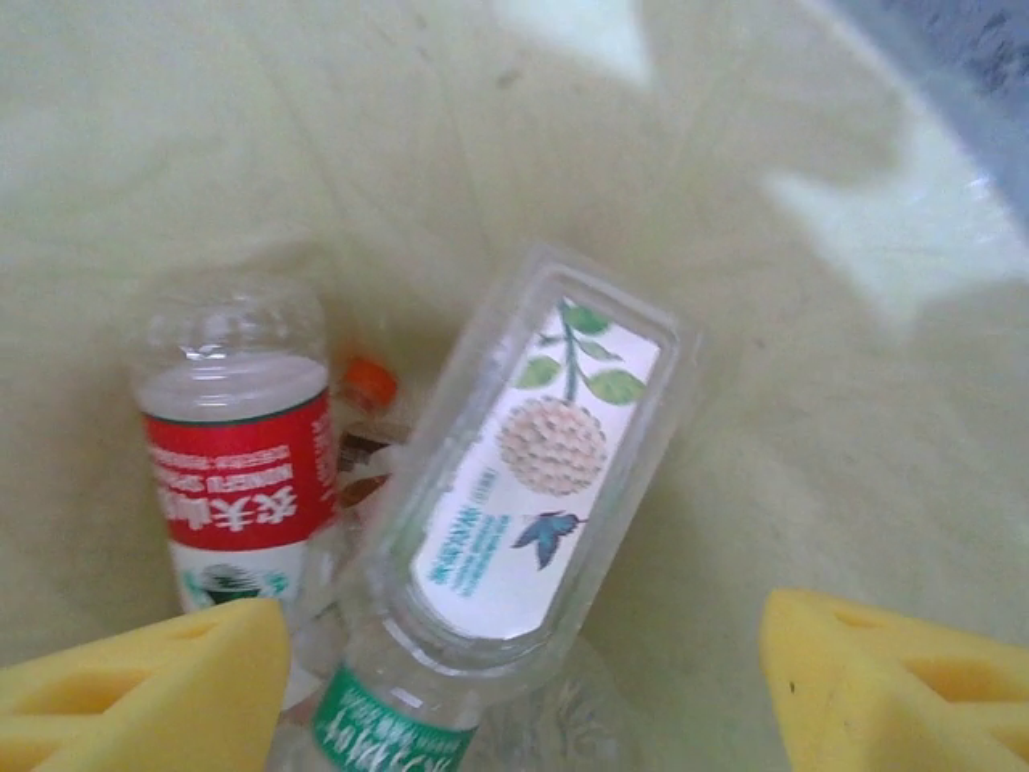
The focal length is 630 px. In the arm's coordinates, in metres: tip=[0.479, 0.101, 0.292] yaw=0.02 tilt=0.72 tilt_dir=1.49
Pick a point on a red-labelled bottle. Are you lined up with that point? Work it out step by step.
Red-labelled bottle: at (233, 467)
Spot straight below the gripper: (503, 605)
Gap right in the picture ≈ -0.083 m
Gap up in the picture ≈ 0.041 m
Picture right, in the arm's axes = (cos(yaw), sin(yaw)) = (cos(0.02), sin(0.02)) = (1.000, 0.020)
Picture up, in the arm's axes = (-sin(yaw), cos(yaw)) = (-0.020, 1.000)
Move = gap right × picture right + gap up × picture up = -0.083 × (1.000, 0.020) + 0.041 × (-0.020, 1.000) = (-0.084, 0.039) m
Target = tip + move = (0.479, 0.101) + (-0.084, 0.039) = (0.395, 0.140) m
Distance to move = √((-0.084)² + 0.039²) = 0.093 m
Lined up (within 0.02 m)? 0.093 ≥ 0.02, so no
